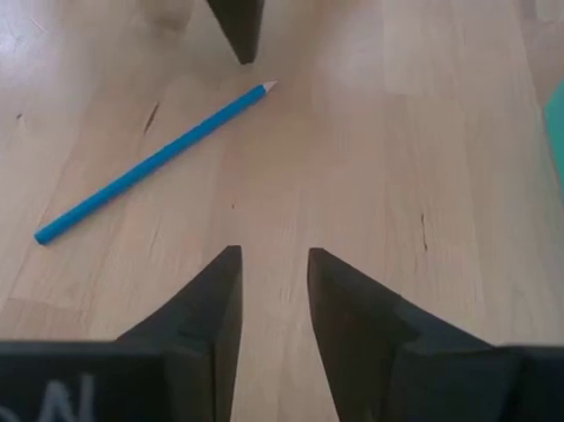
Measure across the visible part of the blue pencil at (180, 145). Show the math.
True span ≈ 17.1 cm
Edge pixels: (37, 241), (275, 82)
Apparent span = √((275 - 37)² + (241 - 82)²) = 286 px
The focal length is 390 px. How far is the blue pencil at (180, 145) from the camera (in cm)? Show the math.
Distance = focal length · true span / apparent span = 390 · 17.1 / 286 = 23.3 cm
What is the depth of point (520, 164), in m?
0.215
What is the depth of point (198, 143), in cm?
23.1
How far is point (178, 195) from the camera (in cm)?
21.6
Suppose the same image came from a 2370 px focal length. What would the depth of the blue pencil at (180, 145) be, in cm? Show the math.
Distance = focal length · true span / apparent span = 2370 · 17.1 / 286 = 141.7 cm
